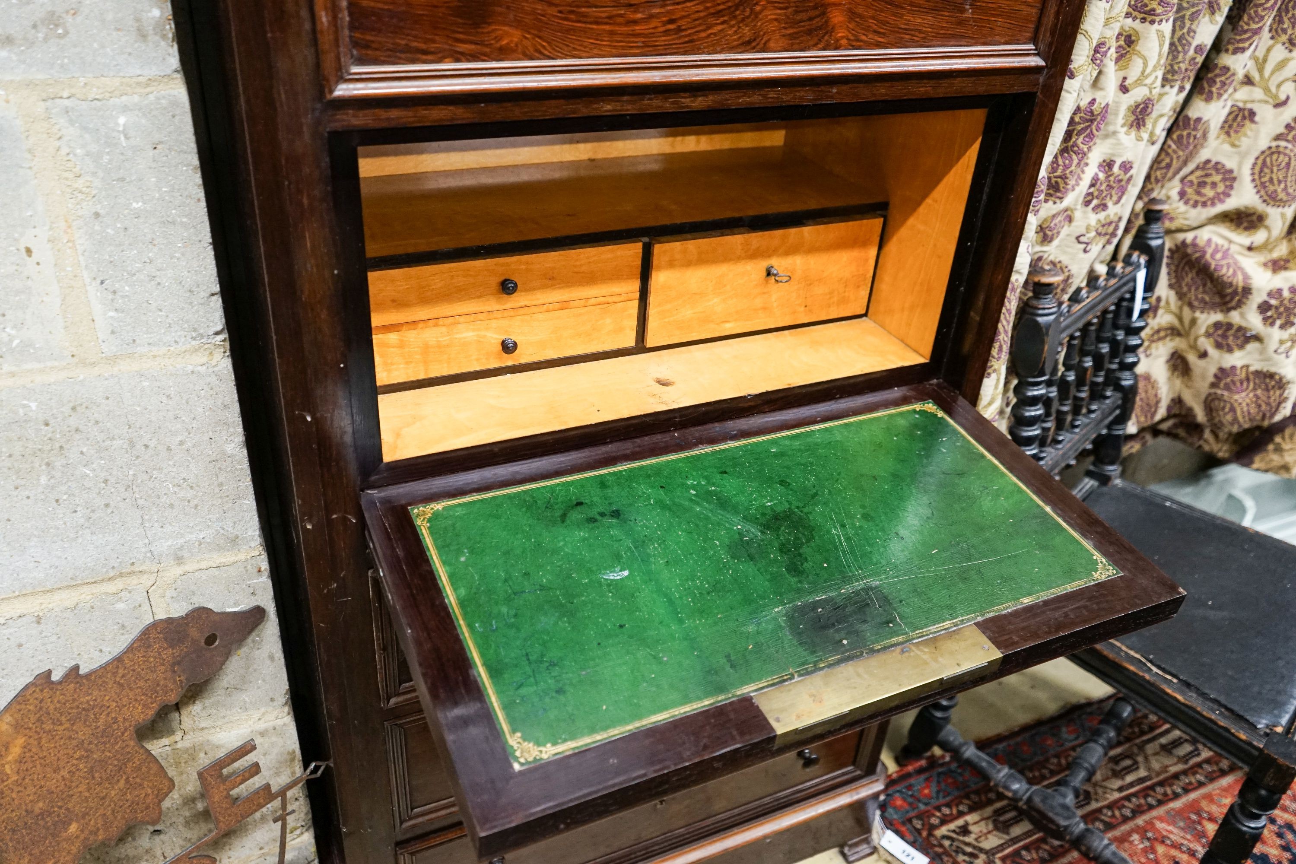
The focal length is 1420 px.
Question: which is larger the interior fitted compartment @ (649, 266) or the light maple interior drawer @ (502, 284)
Answer: The interior fitted compartment.

Question: Which is farther out, the brass hinge plate @ (879, 681) or the light maple interior drawer @ (502, 284)?
Answer: The light maple interior drawer.

Question: length the brass hinge plate @ (879, 681) please
Answer: 0.22 m.

